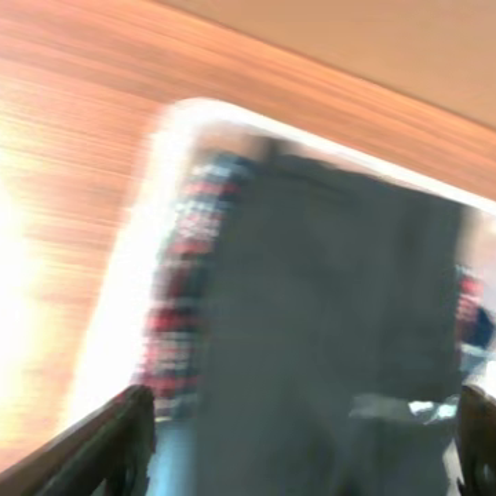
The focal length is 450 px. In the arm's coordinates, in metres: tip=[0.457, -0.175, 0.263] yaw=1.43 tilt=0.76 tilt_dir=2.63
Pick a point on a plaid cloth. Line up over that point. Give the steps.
Plaid cloth: pixel (167, 371)
Where the gripper would land: (210, 379)
Gap right in the picture ≈ -0.023 m
Gap up in the picture ≈ 0.004 m
Picture right, in the arm's axes = (cos(yaw), sin(yaw)) = (cos(1.43), sin(1.43)) = (0.140, 0.990)
Picture up, in the arm's axes = (-sin(yaw), cos(yaw)) = (-0.990, 0.140)
Move = gap right · picture right + gap up · picture up = -0.023 · (0.140, 0.990) + 0.004 · (-0.990, 0.140) = (-0.007, -0.022) m
Goal = tip + move = (0.457, -0.175) + (-0.007, -0.022) = (0.450, -0.197) m
Length of the move = √((-0.007)² + (-0.022)²) = 0.023 m
Lined up before moving (within 0.02 m)? 0.023 ≥ 0.02, so no
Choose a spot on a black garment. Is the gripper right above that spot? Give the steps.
Black garment: pixel (332, 290)
Where the gripper would land: (210, 379)
Gap right in the picture ≈ 0.067 m
Gap up in the picture ≈ 0.052 m
Picture right, in the arm's axes = (cos(yaw), sin(yaw)) = (cos(1.43), sin(1.43)) = (0.140, 0.990)
Picture up, in the arm's axes = (-sin(yaw), cos(yaw)) = (-0.990, 0.140)
Move = gap right · picture right + gap up · picture up = 0.067 · (0.140, 0.990) + 0.052 · (-0.990, 0.140) = (-0.042, 0.074) m
Goal = tip + move = (0.457, -0.175) + (-0.042, 0.074) = (0.415, -0.101) m
Length of the move = √((-0.042)² + 0.074²) = 0.085 m
Lined up (within 0.02 m)? 0.085 ≥ 0.02, so no
